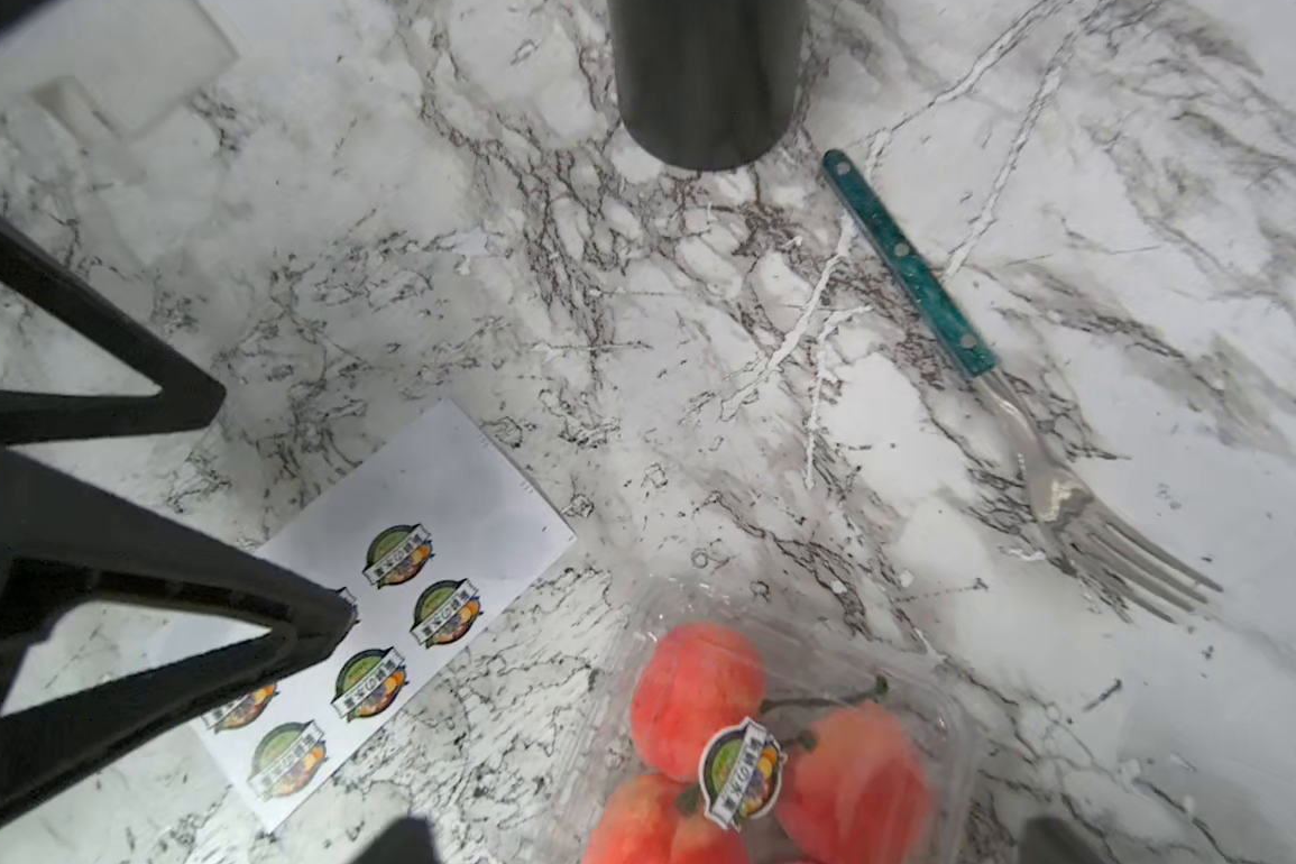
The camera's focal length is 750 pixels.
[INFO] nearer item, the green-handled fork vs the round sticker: round sticker
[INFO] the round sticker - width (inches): 0.9
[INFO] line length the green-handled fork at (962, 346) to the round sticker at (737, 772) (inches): 6.8
